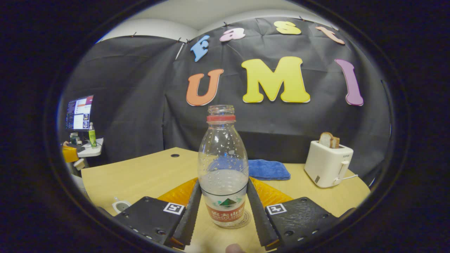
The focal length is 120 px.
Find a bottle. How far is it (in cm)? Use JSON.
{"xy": [222, 153], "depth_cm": 11.2}
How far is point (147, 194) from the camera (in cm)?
26.2
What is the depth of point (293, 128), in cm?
50.6
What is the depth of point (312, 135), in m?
0.459
